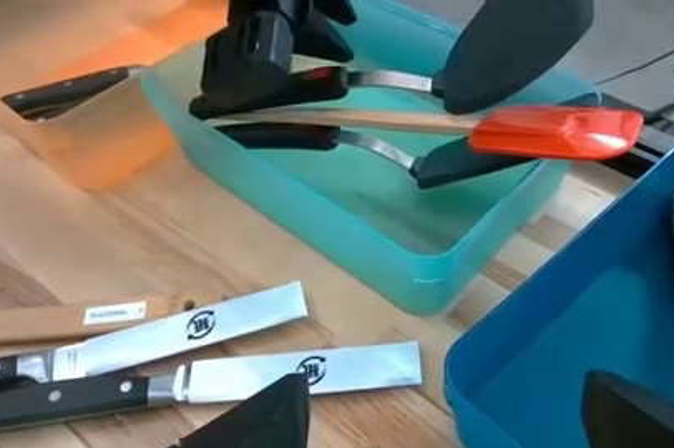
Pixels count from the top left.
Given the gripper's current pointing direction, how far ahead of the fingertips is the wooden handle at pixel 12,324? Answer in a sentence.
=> The fingertips would come level with the wooden handle at pixel 12,324 after a forward move of 19.7 centimetres.
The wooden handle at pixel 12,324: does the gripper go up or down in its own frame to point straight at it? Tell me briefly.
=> You'd move down.
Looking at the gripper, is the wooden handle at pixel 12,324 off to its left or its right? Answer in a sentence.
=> To line up with the wooden handle at pixel 12,324, the gripper must shift left.
